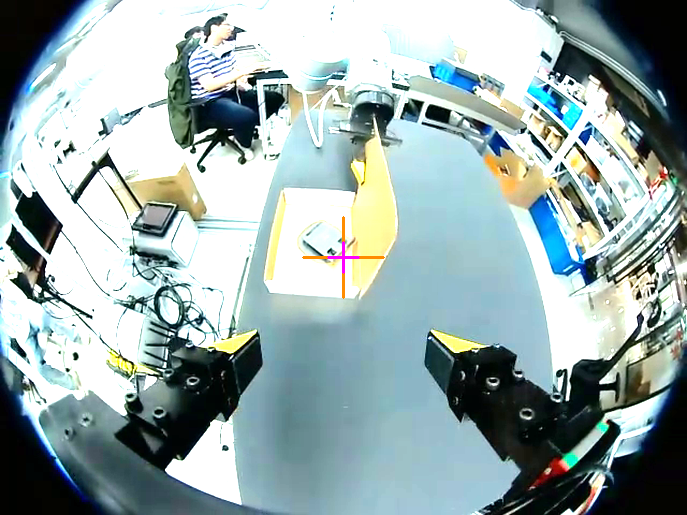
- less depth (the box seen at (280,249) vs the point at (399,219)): the box seen at (280,249)
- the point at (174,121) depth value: 1070 millimeters
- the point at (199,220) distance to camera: 1213 millimeters
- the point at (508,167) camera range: 1687 millimeters
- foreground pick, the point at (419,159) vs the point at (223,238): the point at (419,159)
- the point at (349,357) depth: 320 millimeters
